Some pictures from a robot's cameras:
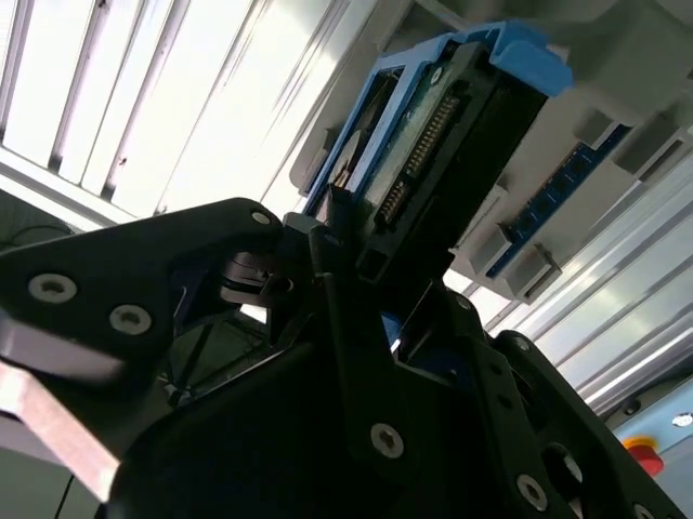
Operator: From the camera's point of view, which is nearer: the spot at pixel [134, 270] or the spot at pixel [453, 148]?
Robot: spot at pixel [134, 270]
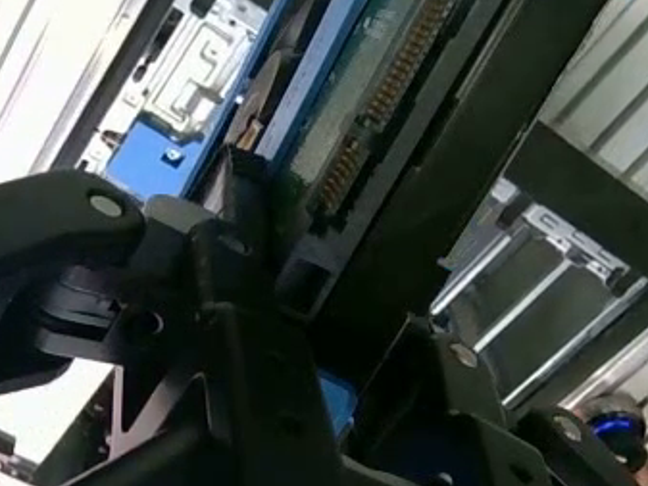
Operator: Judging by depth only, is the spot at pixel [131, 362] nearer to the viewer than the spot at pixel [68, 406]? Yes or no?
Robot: yes
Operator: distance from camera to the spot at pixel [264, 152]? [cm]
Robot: 16.4
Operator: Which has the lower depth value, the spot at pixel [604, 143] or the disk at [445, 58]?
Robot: disk at [445, 58]
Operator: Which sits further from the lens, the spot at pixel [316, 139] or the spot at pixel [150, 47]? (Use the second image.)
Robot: spot at pixel [150, 47]
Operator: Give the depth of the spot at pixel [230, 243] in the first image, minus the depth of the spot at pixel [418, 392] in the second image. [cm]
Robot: -2.1
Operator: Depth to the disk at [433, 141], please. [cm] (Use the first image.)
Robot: 11.4
